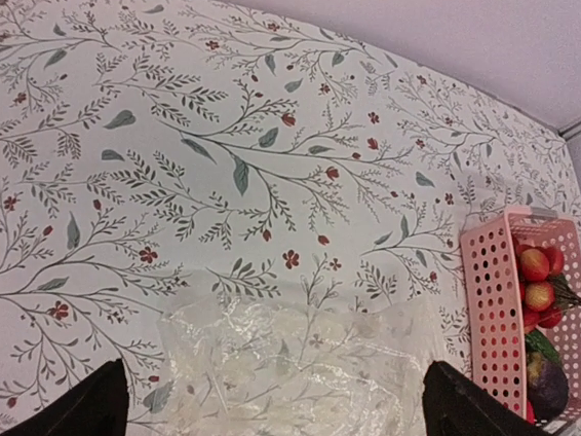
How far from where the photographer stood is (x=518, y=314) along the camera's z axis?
299 mm

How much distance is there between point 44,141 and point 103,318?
172 mm

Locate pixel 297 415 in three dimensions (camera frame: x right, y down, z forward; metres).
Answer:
(0.007, 0.175, 0.277)

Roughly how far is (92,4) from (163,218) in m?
0.29

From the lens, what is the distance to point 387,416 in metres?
0.31

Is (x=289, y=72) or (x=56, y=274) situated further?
(x=289, y=72)

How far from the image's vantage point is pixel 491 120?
1.719ft

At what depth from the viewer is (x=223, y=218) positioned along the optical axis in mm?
309

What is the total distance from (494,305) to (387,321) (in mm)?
129

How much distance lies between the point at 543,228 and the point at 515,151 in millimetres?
173

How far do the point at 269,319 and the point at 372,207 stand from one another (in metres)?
0.16

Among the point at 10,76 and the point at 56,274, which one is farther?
the point at 10,76

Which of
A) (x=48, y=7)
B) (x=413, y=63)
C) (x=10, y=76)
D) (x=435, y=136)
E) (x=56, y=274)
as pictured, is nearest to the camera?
(x=56, y=274)

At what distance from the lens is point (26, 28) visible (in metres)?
0.28

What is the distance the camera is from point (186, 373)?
0.846 ft

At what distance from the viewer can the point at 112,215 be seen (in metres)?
0.27

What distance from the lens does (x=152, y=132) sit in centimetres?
30.7

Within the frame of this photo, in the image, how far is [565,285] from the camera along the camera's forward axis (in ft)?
1.09

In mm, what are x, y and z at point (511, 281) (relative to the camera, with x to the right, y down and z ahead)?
(235, 68, 319)

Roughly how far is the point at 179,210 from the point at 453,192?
1.115 feet

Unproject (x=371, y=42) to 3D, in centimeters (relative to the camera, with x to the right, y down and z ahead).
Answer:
(12.3, -26.1, 47.2)

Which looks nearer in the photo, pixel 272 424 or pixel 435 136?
pixel 272 424

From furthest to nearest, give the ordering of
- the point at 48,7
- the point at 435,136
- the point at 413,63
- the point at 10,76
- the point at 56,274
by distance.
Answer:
the point at 413,63 → the point at 435,136 → the point at 48,7 → the point at 10,76 → the point at 56,274
